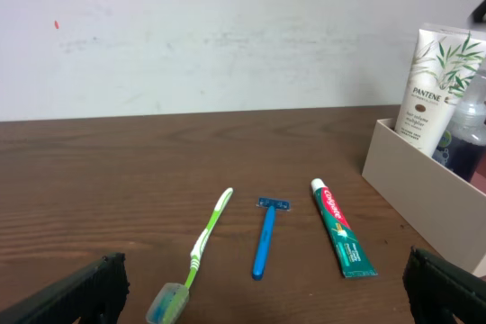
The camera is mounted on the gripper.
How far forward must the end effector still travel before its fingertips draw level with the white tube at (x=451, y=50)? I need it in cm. 24.2 cm
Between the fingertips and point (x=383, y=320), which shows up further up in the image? The fingertips
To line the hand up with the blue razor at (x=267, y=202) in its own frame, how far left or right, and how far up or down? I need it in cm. Right by 0.9 cm and down by 13.4 cm
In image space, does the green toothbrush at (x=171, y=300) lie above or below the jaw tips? Below
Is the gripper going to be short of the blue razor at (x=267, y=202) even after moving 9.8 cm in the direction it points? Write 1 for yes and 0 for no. 1
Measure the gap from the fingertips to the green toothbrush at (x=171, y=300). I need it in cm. 18.9 cm
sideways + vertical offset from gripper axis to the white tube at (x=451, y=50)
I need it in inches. Right by 7.6 in and up by 1.8 in
